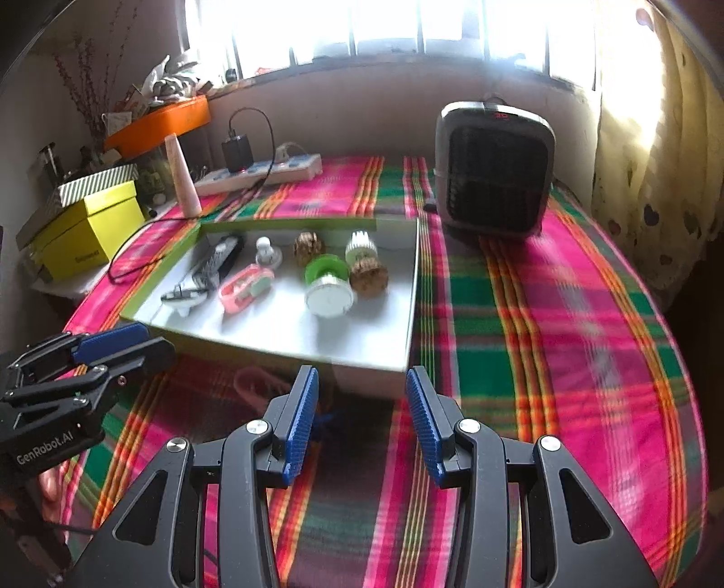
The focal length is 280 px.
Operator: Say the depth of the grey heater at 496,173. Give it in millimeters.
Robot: approximately 210 mm
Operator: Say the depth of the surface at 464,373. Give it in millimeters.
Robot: approximately 162 mm
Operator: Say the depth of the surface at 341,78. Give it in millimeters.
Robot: approximately 439 mm
